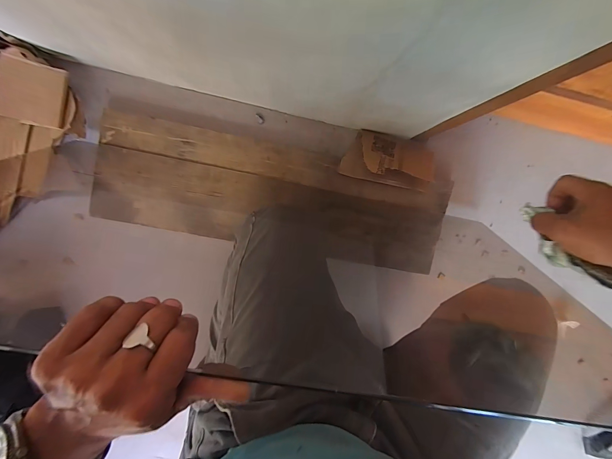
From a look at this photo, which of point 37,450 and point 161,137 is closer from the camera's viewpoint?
point 37,450

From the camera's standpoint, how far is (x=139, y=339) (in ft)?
0.638

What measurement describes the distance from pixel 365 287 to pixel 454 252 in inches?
9.61

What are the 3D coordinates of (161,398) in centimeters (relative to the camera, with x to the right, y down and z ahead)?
(-9.5, 11.1, 19.5)

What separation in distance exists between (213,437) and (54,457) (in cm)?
20.3

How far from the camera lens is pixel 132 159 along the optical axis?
61.2 centimetres

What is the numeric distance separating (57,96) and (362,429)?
0.762 m

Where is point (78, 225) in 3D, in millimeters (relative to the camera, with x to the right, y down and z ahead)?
(-485, -8, 635)

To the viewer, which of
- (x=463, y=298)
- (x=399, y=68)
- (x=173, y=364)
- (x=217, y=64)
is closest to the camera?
(x=173, y=364)

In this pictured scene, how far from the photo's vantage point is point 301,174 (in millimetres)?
640

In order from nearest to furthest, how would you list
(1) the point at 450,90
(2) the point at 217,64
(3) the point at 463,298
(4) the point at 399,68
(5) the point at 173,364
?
(5) the point at 173,364
(4) the point at 399,68
(1) the point at 450,90
(2) the point at 217,64
(3) the point at 463,298

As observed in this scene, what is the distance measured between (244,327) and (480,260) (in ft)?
1.950

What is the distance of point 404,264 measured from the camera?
2.218 ft

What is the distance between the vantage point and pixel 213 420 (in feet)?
1.266

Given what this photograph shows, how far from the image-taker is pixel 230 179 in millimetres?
637

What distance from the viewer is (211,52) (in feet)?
1.432

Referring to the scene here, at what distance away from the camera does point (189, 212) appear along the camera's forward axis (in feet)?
2.065

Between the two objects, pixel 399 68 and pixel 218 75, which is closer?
pixel 399 68

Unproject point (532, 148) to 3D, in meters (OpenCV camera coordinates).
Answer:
(0.523, -0.187, 0.686)

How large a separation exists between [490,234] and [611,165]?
0.974 feet

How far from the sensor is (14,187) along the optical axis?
0.617 meters

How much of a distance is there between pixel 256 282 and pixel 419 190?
16.11 inches

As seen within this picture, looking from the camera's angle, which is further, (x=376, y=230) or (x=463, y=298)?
(x=376, y=230)
